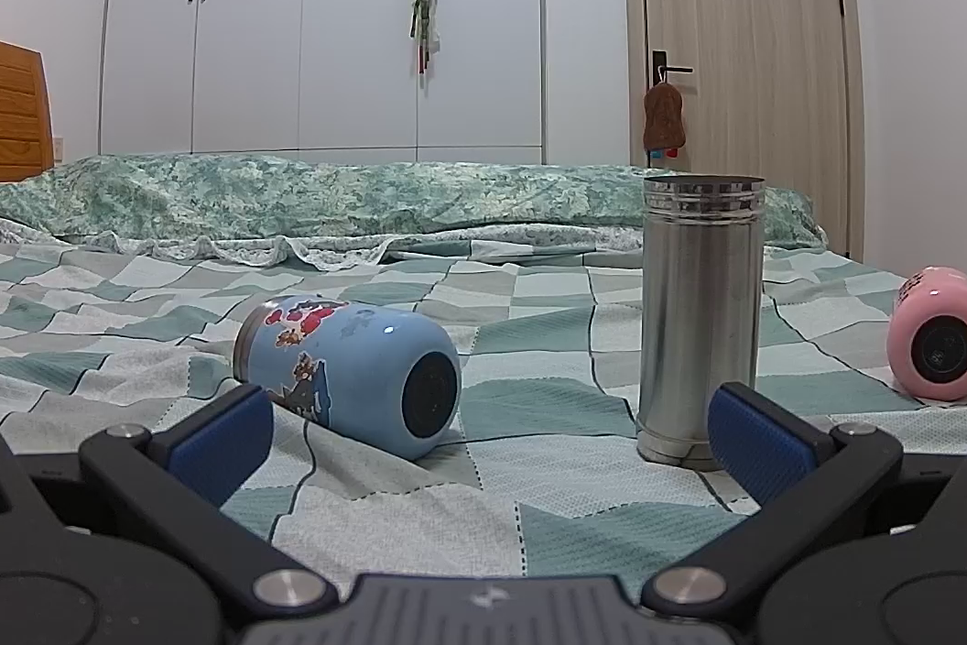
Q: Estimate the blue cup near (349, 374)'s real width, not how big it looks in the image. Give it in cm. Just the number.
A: 7.0
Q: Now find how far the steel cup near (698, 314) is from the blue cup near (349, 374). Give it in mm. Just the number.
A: 174
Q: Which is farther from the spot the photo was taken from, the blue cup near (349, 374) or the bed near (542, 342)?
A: bed
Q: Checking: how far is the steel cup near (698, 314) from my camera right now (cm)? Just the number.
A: 32.4
